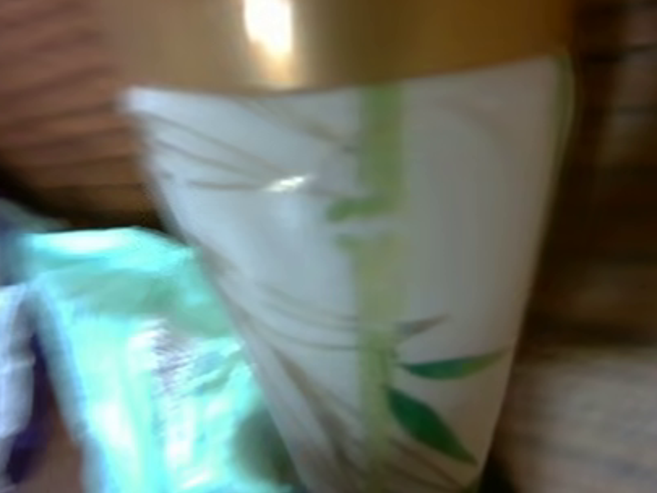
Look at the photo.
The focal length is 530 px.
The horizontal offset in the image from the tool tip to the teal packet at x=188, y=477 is 4.7 centimetres left.
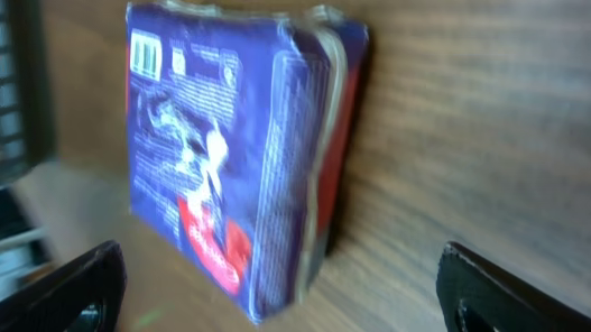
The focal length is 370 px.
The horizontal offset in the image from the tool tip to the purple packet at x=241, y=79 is 1.4 centimetres left.
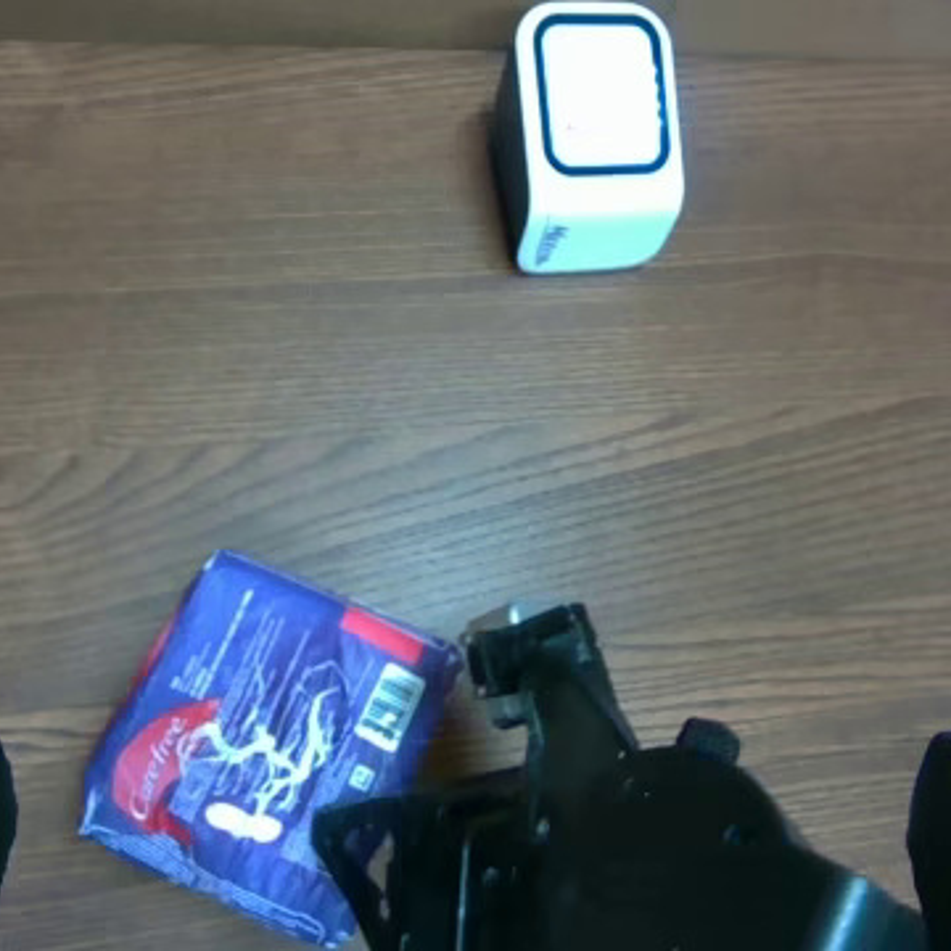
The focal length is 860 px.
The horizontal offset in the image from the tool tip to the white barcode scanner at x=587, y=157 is 7.3 centimetres right.
